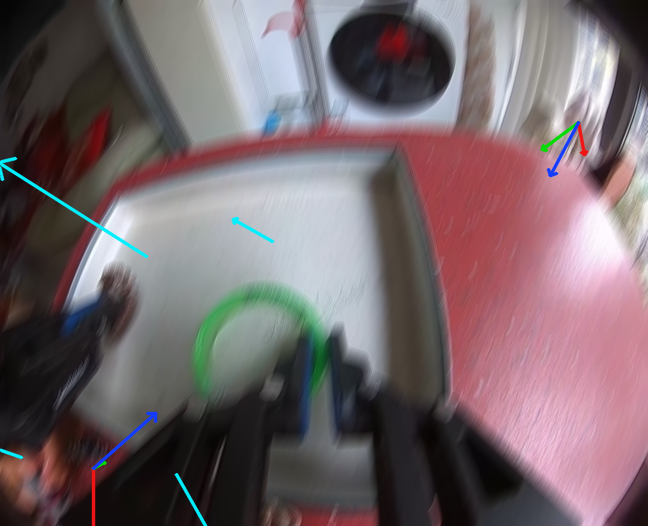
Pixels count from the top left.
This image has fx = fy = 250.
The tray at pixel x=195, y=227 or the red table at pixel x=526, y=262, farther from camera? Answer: The tray.
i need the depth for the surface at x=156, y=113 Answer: 64.4 cm.
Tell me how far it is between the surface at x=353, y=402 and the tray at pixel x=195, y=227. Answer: 19.0 cm.
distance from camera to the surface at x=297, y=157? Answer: 17.3 cm.
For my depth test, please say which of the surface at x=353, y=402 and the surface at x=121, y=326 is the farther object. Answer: The surface at x=121, y=326.
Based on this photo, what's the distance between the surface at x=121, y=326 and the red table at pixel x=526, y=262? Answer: 30.2 cm.
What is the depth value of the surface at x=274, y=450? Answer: 10.7 cm.
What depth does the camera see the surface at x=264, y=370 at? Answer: 12.8 cm.
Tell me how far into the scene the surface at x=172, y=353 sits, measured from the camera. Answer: 14.0 cm.
